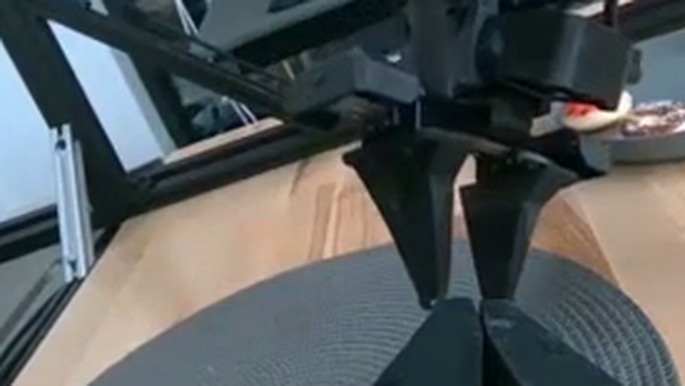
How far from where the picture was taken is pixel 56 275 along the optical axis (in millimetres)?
719

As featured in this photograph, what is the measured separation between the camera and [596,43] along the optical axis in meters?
0.331

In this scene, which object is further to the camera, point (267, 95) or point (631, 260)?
point (267, 95)

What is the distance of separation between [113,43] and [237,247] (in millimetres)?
252

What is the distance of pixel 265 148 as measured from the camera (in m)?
0.792

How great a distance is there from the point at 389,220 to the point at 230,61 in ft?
1.578

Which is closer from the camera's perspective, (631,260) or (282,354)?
(631,260)

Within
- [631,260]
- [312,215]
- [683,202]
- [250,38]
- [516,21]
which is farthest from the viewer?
[250,38]

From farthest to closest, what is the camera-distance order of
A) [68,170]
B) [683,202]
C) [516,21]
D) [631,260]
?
1. [68,170]
2. [683,202]
3. [631,260]
4. [516,21]

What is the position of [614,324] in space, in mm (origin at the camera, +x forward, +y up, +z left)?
(367, -61, -126)

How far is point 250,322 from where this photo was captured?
0.509 meters

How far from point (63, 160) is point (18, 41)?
113 mm

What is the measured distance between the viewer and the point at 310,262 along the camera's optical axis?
1.828 ft

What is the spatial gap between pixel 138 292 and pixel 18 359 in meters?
0.093

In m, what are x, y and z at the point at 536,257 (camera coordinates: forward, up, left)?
(0.448, -0.036, -0.109)

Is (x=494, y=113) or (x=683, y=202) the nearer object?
(x=494, y=113)

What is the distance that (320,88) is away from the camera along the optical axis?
329mm

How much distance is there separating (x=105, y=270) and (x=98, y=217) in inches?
4.15

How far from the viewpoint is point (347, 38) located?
119.3cm

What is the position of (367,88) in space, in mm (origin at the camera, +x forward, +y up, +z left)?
(314, 40, -10)

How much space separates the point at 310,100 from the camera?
333mm

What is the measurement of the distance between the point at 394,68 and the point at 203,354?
0.248 meters

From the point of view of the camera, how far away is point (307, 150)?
764 mm
